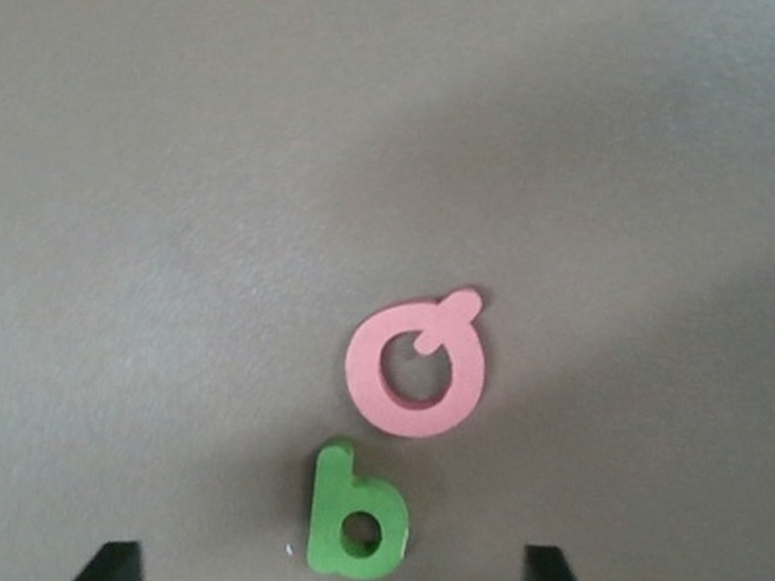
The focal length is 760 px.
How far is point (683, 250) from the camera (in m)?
0.178
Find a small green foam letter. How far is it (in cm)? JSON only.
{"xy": [344, 495], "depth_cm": 18.5}
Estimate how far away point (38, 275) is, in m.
0.194
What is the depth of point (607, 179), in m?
0.178
